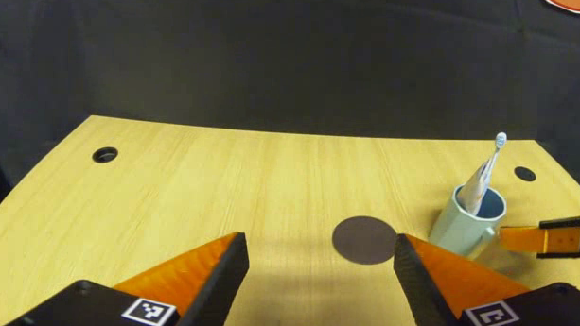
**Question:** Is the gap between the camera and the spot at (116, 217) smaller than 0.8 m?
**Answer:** Yes.

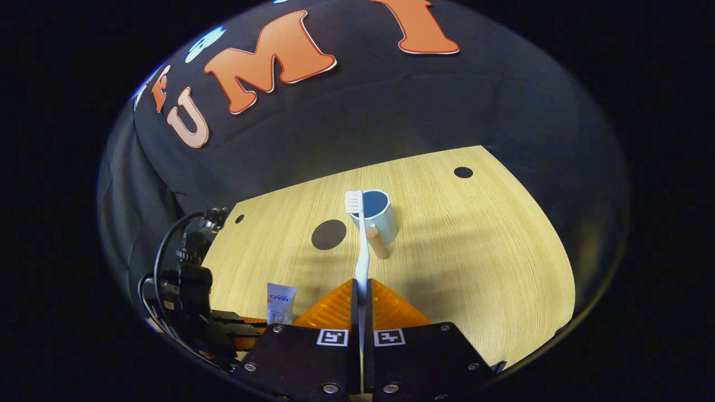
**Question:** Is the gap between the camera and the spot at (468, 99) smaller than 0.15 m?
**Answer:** No.

